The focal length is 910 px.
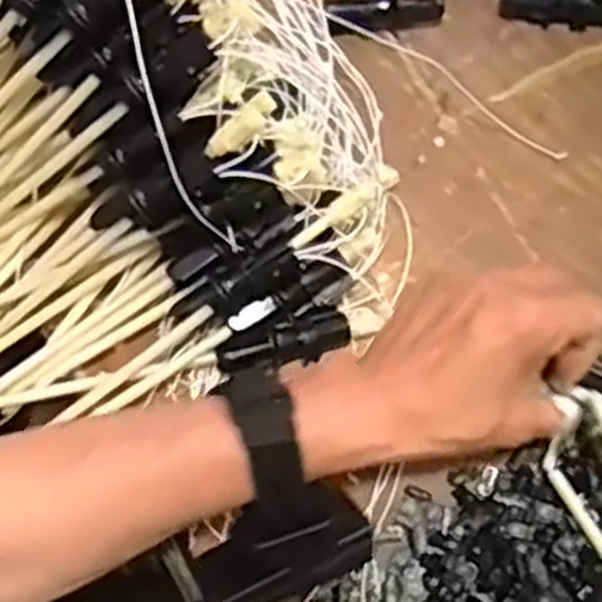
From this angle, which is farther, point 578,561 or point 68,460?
point 578,561

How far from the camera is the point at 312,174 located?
0.429m

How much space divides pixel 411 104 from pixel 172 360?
197 millimetres

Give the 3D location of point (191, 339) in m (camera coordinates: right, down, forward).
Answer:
(-0.053, 0.019, 0.445)

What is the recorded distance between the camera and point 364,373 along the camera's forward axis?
1.244 ft

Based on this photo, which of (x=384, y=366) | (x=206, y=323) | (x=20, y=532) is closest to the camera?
(x=20, y=532)

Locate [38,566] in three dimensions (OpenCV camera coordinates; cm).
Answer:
(-9.5, 9.7, 33.4)

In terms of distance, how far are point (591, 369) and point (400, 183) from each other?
14.8cm

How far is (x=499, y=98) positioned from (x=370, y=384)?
21.8cm

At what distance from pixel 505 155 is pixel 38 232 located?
250 millimetres

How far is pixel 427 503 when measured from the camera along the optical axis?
433 millimetres

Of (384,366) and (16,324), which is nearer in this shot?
(384,366)

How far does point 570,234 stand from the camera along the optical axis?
482 millimetres

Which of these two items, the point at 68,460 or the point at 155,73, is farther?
the point at 155,73

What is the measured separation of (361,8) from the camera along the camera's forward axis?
508 millimetres

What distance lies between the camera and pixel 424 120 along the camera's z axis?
0.506m

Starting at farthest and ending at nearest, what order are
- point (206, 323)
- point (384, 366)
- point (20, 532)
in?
point (206, 323) → point (384, 366) → point (20, 532)

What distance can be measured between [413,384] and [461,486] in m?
0.091

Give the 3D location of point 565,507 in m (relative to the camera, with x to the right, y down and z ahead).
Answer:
(0.124, 0.096, 0.415)

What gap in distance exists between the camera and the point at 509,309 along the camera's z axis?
0.369 m

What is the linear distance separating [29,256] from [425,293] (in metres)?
0.202

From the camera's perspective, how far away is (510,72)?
0.515 meters

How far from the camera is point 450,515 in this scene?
429 millimetres
